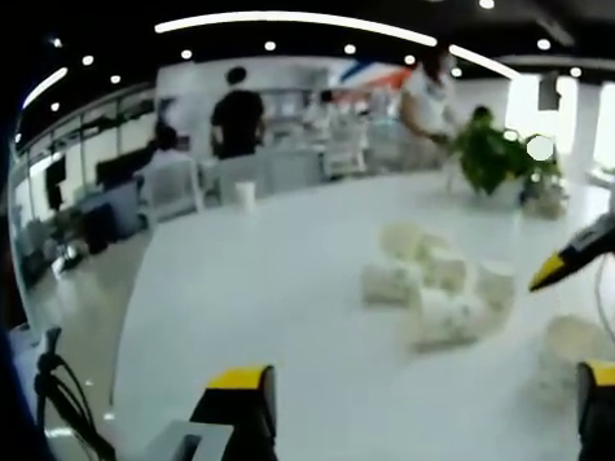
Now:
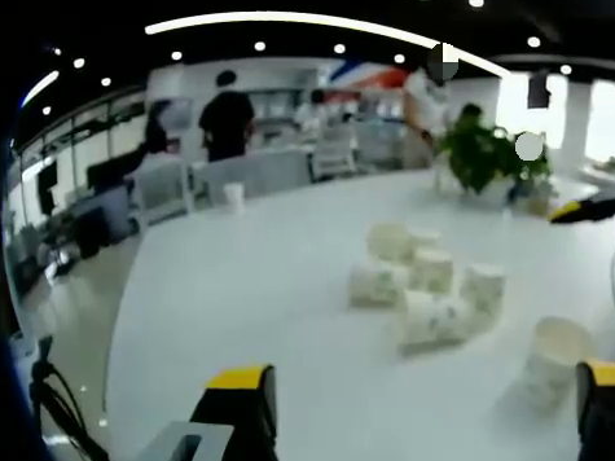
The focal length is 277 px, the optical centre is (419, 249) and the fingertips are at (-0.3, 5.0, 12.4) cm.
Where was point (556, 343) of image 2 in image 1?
[568, 342]
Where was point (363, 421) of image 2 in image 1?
[374, 418]
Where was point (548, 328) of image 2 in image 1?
[560, 326]
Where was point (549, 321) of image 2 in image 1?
[562, 320]
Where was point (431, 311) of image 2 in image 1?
[445, 309]
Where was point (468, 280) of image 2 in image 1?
[481, 279]
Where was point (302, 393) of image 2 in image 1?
[312, 389]
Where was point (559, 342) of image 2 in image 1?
[572, 341]
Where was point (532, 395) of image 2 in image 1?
[545, 394]
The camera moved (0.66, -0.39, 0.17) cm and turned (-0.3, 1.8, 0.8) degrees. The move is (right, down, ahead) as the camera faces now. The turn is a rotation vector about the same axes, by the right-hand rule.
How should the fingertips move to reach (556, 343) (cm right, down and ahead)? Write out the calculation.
Match in image 1: (568, 342)
Lens distortion: too large to triangulate
Estimated depth ~ 23.4 cm
Right of the camera ~ 13.3 cm
Down from the camera ~ 9.1 cm
Offset = (right, down, depth) - fingertips = (13.3, 9.1, 23.4) - (-0.3, 5.0, 12.4) = (13.6, 4.1, 11.0) cm
Between the fingers? no
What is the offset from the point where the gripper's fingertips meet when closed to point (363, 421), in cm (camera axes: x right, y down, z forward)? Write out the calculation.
Match in image 1: (374, 418)
Lens distortion: too large to triangulate
Estimated depth ~ 23.1 cm
Right of the camera ~ -5.6 cm
Down from the camera ~ 17.0 cm
Offset = (right, down, depth) - fingertips = (-5.6, 17.0, 23.1) - (-0.3, 5.0, 12.4) = (-5.3, 12.0, 10.7) cm
Between the fingers? no
